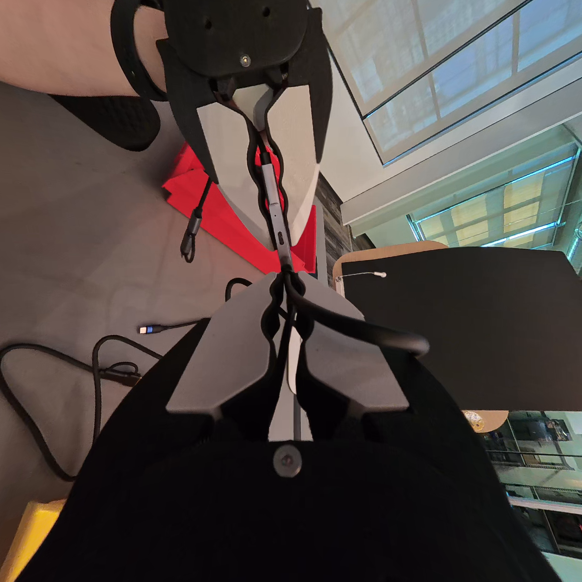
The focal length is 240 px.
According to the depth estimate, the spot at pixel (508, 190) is 12.0 feet from the camera.
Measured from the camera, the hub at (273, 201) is 0.5 feet away.
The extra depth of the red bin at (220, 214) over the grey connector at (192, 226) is 0.5 feet.
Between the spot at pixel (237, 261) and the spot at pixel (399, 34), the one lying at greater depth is the spot at pixel (399, 34).
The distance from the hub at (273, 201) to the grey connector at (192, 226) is 0.4 feet.
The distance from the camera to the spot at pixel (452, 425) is 0.2 feet.
